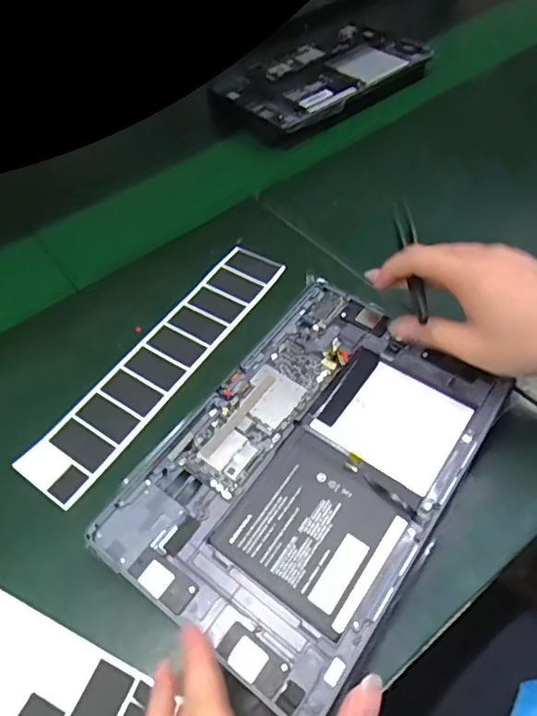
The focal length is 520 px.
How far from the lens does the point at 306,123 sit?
0.578 metres

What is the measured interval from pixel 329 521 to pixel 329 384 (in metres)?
0.099

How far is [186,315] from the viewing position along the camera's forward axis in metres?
0.451

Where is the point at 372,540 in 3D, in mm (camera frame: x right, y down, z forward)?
(61, 107, 305)

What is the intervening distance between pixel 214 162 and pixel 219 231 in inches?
4.42

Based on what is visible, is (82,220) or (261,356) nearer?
(261,356)

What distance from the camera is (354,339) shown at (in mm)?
390

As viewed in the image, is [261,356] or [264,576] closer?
[264,576]

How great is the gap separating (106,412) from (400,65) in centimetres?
53.9

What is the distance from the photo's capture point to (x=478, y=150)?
514 mm

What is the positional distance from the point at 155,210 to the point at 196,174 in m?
0.068

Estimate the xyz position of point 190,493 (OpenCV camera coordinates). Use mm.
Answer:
(-49, 85, 329)

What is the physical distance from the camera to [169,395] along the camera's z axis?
403mm

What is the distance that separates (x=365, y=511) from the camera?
314 millimetres

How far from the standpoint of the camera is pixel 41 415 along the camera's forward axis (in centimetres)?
39.9

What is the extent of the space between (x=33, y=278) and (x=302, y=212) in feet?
0.890

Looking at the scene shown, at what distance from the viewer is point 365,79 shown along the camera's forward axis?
62.2 cm

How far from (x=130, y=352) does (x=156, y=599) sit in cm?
20.5

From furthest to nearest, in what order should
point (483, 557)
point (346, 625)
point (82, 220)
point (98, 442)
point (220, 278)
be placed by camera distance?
1. point (82, 220)
2. point (220, 278)
3. point (98, 442)
4. point (483, 557)
5. point (346, 625)

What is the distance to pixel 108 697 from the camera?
28.8cm

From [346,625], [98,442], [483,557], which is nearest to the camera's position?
[346,625]

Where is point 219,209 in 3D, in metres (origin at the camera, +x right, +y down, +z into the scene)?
(-0.051, -0.152, 0.536)

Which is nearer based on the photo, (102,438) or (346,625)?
(346,625)
